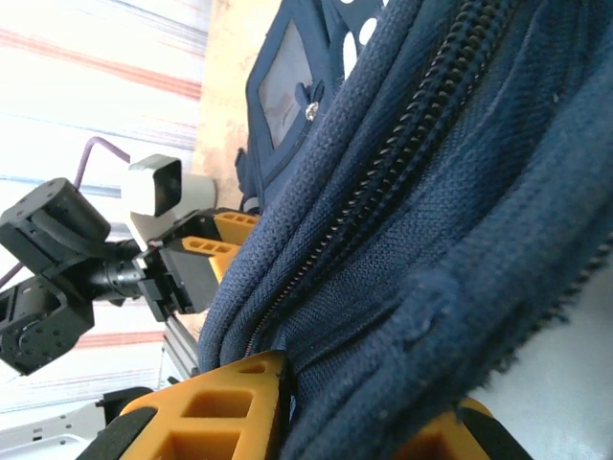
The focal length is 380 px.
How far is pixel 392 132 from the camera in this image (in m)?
0.068

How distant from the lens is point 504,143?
63 millimetres

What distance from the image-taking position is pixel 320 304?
0.077 meters

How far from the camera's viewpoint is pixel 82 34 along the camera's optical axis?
2.067ft

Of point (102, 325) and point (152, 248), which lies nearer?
point (152, 248)

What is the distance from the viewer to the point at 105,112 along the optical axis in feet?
2.203

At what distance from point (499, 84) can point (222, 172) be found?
0.557 m

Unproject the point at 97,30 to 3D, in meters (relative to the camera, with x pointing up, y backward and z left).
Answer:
(0.344, -0.641, 0.365)

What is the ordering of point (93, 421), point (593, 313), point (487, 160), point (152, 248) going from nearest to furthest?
1. point (487, 160)
2. point (593, 313)
3. point (152, 248)
4. point (93, 421)

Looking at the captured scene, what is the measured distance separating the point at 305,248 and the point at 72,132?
725 mm

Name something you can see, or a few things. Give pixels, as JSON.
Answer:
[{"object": "backpack", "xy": [450, 240]}]

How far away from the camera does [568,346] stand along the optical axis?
0.187 metres

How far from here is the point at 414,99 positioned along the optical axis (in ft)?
0.218

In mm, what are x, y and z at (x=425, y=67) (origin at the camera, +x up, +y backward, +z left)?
(28, -65, -21)

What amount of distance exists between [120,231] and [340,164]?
747mm

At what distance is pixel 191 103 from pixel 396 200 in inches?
30.30

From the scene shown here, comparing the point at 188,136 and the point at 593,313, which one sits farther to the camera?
the point at 188,136

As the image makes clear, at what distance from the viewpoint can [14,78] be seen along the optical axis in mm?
592
